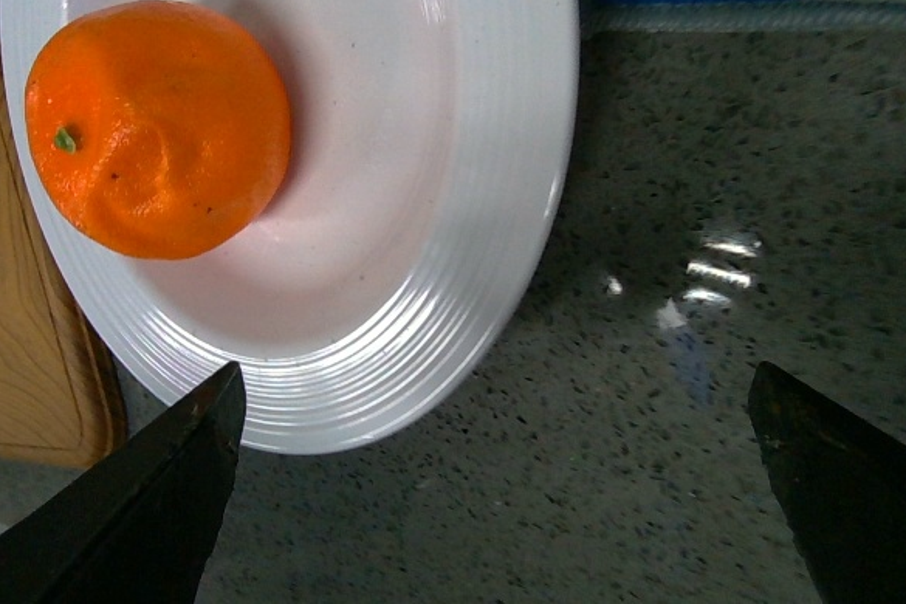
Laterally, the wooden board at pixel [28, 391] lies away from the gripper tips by 21.6 cm left.
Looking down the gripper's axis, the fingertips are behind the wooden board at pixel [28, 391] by 15.5 cm.
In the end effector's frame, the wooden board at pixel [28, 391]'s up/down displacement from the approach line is 15.4 cm down.
